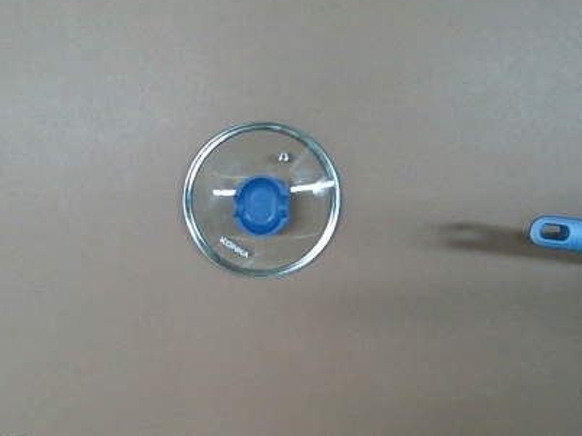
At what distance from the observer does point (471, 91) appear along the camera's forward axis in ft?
2.068

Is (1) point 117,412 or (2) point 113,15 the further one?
(1) point 117,412

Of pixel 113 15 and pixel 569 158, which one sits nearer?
pixel 113 15

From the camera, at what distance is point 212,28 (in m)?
0.604

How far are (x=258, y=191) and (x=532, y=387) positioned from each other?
0.401 metres

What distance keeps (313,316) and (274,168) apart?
17.5 cm

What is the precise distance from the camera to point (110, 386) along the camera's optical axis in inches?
25.22

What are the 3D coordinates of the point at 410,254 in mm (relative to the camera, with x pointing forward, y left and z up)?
(647, -133, -42)

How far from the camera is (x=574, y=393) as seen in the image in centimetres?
67.7

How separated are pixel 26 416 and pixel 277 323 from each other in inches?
12.89

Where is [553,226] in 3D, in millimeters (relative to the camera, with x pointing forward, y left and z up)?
(600, -266, -10)

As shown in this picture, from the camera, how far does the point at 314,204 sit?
631mm

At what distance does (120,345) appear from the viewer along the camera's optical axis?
0.636 meters

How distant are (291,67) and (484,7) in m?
0.207

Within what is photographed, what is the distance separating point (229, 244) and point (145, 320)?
0.441 feet

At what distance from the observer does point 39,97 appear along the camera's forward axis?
23.61 inches

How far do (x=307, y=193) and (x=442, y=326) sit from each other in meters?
0.220

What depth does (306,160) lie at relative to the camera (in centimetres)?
62.4

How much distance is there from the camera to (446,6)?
2.028 ft

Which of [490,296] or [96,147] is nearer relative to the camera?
[96,147]

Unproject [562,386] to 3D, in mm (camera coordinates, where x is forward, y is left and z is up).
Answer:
(675, -318, -198)
